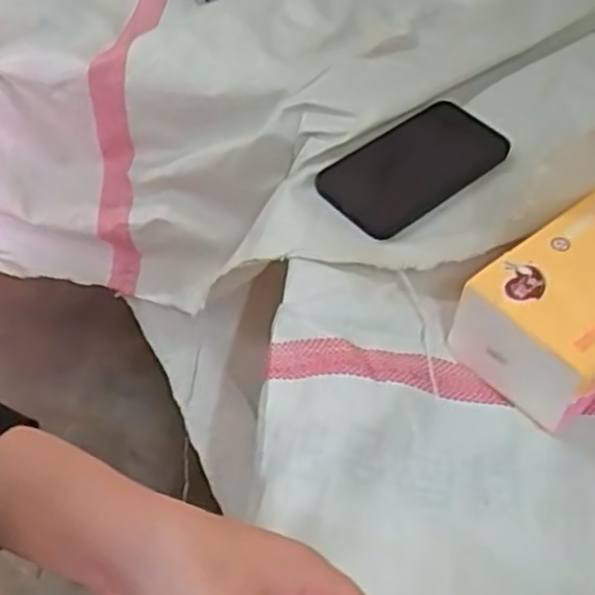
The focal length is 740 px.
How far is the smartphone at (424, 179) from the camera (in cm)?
61.4
